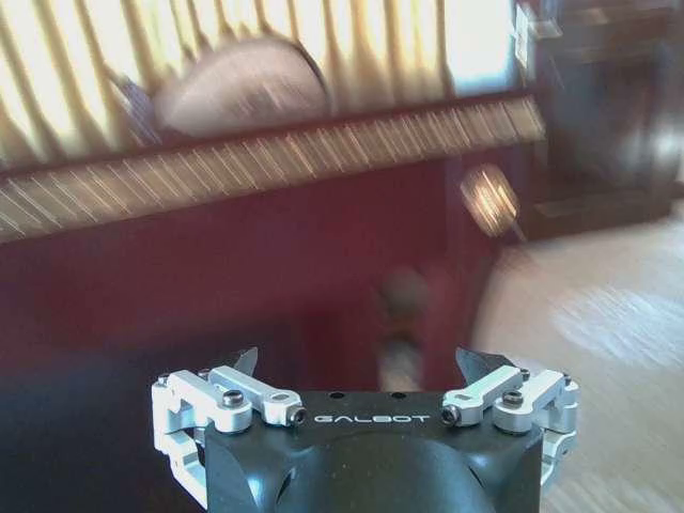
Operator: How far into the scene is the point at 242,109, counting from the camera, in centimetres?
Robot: Approximately 136.9 cm
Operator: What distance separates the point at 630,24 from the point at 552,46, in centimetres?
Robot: Approximately 29.9 cm
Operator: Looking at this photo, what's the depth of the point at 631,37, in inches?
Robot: Approximately 64.8 in
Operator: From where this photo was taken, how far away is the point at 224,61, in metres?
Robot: Approximately 1.366 m
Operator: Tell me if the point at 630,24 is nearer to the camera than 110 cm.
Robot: No
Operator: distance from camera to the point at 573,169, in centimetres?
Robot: Approximately 188.2 cm
